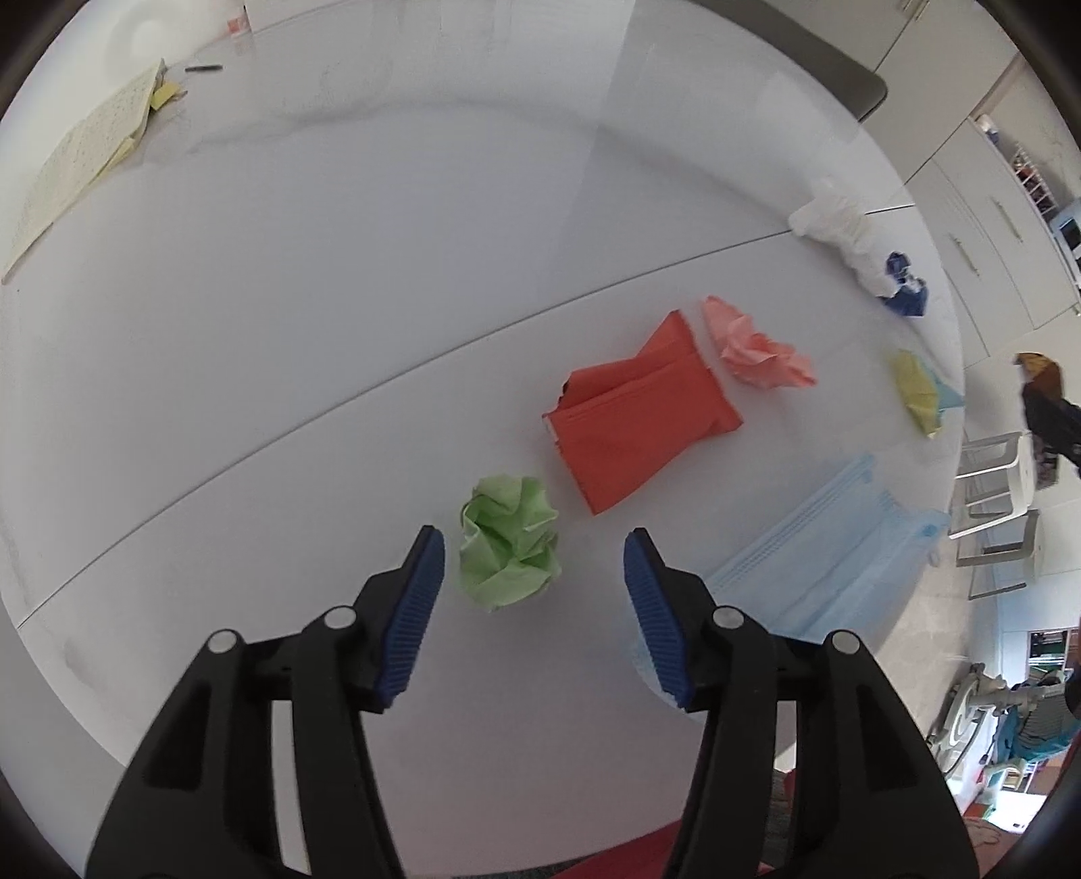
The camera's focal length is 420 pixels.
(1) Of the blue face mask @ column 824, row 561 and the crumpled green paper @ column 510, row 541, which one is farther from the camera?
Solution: The blue face mask.
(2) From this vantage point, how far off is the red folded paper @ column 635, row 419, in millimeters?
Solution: Approximately 142 mm.
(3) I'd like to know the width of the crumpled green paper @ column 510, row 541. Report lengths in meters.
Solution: Approximately 0.031 m.
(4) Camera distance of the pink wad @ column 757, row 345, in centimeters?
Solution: Approximately 16.2 cm.
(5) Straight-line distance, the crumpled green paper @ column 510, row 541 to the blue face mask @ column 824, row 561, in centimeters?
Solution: Approximately 14.7 cm.
